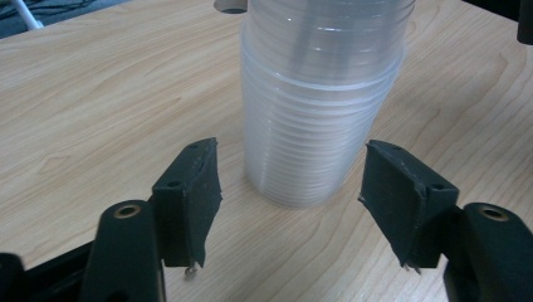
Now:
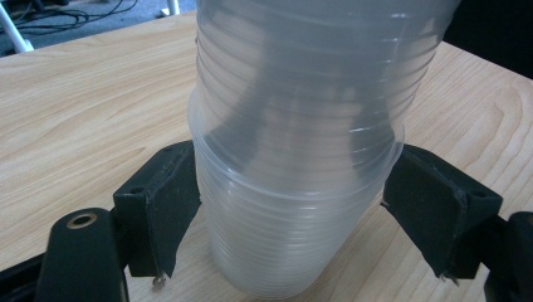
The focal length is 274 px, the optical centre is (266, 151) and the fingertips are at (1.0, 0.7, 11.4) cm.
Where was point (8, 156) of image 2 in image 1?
[68, 107]
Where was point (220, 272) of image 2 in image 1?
[255, 189]
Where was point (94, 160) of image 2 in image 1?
[140, 108]
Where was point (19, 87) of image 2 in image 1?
[63, 52]
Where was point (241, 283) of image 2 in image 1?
[273, 195]
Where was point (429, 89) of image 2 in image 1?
[436, 43]
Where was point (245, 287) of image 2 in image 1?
[275, 197]
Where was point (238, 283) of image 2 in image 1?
[270, 196]
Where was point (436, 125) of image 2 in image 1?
[442, 73]
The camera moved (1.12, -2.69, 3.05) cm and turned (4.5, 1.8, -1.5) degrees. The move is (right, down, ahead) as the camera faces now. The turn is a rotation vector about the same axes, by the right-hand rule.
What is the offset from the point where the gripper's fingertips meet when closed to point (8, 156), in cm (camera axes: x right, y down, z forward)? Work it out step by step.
In image 1: (68, 107)
Lens distortion: small
Without the rotation = (68, 107) rotated by (-4.5, -1.8, 1.5) degrees = (58, 123)
Parallax in x = 58 - 8 = 50 px
Pixels from centre = 58 - 266 = -208 px
Depth = (focal length * move right - pixels from centre * move ahead) / parallax = (274 * 1.12 - (-208) * 3.05) / 50 = (306.88 - (-634.4)) / 50 = 941.28 / 50 = 18.8 cm
Right of the camera ≈ -17.9 cm
Down from the camera ≈ 0.4 cm
From the fingertips = (right, down, depth) - fingertips = (-17.9, 0.4, 18.8) - (1.0, 0.7, 11.4) = (-18.9, -0.3, 7.4) cm
If I closed now, would that point be between the fingertips? no
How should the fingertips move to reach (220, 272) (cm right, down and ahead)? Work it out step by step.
In image 1: (255, 189)
Lens distortion: small
Without the rotation = (255, 189) rotated by (-4.5, -1.8, 1.5) degrees = (245, 211)
Parallax in y = 211 - 272 = -61 px
Pixels from centre = 211 - 151 = 60 px
Depth = (focal length * move down - pixels from centre * move ahead) / parallax = (274 * (-2.69) - 60 * 3.05) / (-61) = (-737.06 - 183) / (-61) = -920.06 / (-61) = 15.1 cm
Right of the camera = (x - centre x) * depth / focal length = (220 - 266) * 15.1 / 274 = -2.5 cm
Down from the camera = (y - centre y) * depth / focal length = (272 - 151) * 15.1 / 274 = 6.7 cm
From the fingertips = (right, down, depth) - fingertips = (-2.5, 6.7, 15.1) - (1.0, 0.7, 11.4) = (-3.5, 6.0, 3.7) cm
If I closed now, would that point be between the fingertips? no
